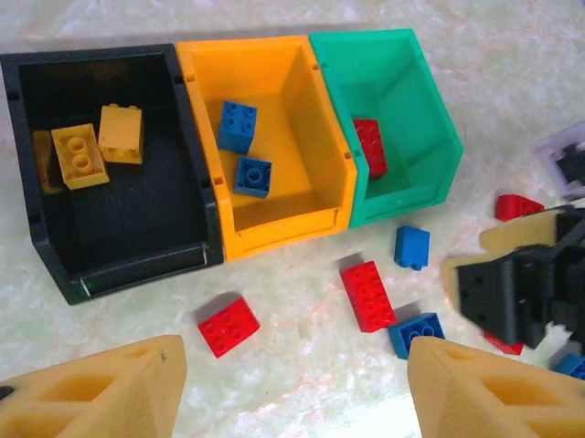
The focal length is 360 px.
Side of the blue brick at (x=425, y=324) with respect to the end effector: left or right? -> right
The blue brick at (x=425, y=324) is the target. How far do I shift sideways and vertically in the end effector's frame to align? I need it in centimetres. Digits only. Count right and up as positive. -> (12.9, -19.7)
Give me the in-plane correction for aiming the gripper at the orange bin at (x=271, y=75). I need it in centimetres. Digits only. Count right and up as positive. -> (-2.9, 2.3)
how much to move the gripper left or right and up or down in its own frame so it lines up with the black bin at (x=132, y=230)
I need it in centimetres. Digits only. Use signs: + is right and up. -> (-14.6, -9.1)
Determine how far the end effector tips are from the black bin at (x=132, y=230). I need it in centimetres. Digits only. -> 26.4
